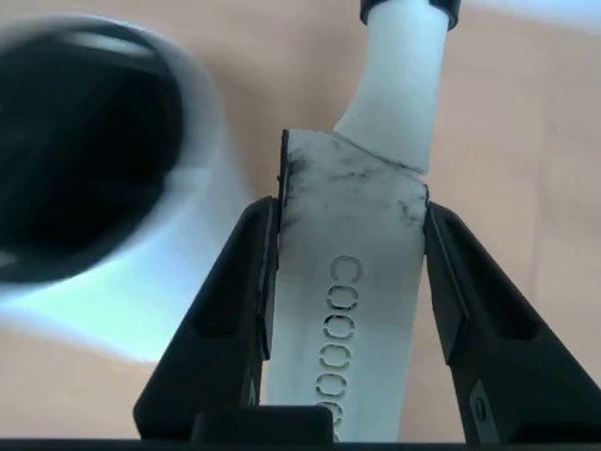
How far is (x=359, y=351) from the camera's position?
0.396 ft

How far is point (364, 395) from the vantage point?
0.401 feet

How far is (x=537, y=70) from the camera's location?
17.30 inches

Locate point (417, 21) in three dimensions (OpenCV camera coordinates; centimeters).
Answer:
(3.4, -5.9, 11.8)

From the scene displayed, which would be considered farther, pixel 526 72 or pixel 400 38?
pixel 526 72

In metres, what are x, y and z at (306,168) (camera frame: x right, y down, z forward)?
(0.002, -0.016, 0.120)

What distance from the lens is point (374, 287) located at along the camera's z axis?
0.12 metres

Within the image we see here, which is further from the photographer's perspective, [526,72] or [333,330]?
[526,72]

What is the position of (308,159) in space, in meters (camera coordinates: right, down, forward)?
(0.002, -0.019, 0.120)

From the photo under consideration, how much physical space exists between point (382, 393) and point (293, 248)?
52mm

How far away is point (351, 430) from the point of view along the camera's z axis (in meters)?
0.12

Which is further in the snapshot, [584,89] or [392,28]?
[584,89]

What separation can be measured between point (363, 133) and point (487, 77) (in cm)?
40.9

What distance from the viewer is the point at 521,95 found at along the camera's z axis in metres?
0.44

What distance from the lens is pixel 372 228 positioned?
118mm

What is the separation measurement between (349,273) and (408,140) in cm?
4.2

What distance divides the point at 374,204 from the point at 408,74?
3.9 cm

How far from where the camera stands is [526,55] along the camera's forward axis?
446mm

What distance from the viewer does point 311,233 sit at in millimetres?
119

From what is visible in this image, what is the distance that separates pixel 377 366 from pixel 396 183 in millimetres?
55

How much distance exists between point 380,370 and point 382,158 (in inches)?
2.47
